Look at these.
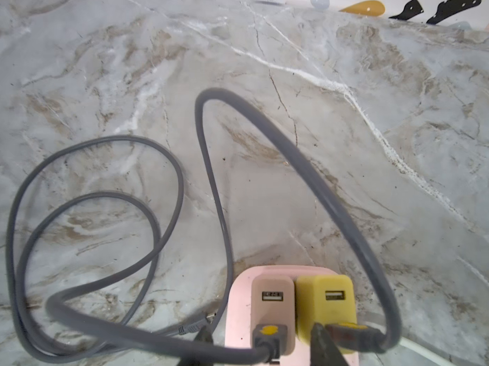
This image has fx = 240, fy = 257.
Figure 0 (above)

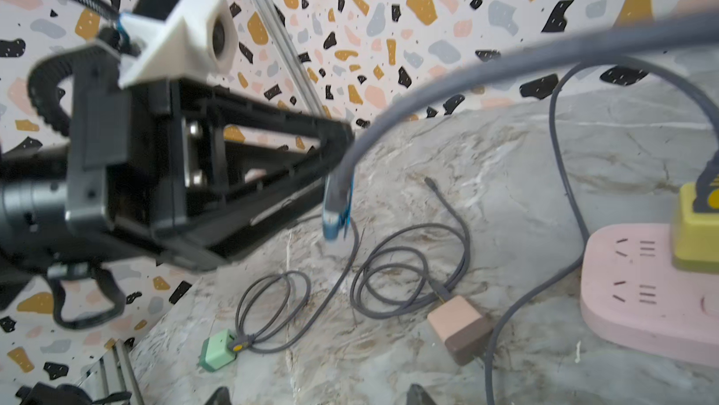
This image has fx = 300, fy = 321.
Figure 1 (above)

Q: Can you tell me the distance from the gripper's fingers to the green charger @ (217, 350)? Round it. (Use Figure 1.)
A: 36cm.
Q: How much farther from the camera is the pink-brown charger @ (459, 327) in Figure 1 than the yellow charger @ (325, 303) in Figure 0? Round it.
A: 13cm.
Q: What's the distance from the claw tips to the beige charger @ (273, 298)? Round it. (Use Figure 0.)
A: 4cm.
